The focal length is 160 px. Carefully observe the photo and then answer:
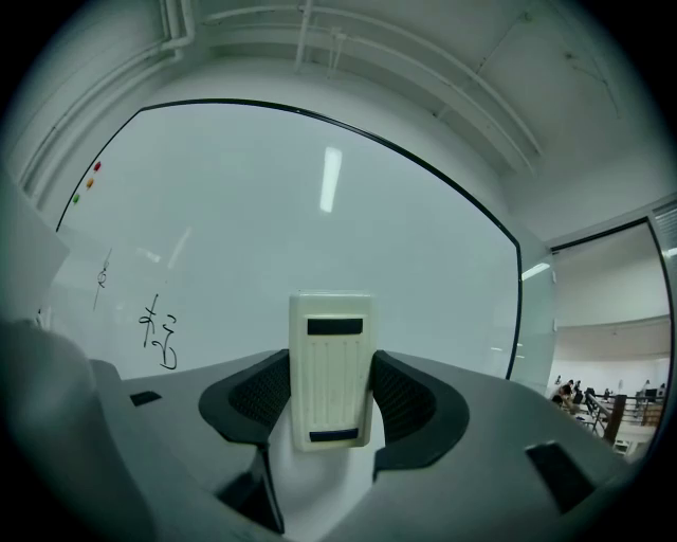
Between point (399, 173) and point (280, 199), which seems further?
point (399, 173)

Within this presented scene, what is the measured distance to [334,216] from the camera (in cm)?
17.8

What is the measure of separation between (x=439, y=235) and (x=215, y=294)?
287 mm

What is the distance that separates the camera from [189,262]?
0.138 metres

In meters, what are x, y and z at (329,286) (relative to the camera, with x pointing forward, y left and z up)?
(0.161, 0.008, -0.015)

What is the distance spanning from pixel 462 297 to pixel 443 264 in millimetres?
57

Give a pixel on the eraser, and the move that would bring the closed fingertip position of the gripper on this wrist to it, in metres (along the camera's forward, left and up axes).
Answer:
(330,372), offset (-0.024, -0.003, -0.004)

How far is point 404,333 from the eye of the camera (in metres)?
0.164

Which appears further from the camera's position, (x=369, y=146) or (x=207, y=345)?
(x=369, y=146)

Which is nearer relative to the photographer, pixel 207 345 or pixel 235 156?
pixel 207 345

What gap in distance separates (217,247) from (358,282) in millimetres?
156

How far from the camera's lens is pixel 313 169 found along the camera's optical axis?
0.615ft

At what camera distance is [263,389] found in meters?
0.062

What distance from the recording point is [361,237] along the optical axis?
7.03 inches

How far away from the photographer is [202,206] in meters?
0.152

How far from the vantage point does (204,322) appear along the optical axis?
5.11 inches

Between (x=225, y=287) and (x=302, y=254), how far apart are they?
0.278ft

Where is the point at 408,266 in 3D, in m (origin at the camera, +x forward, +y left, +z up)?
(0.183, -0.086, 0.006)
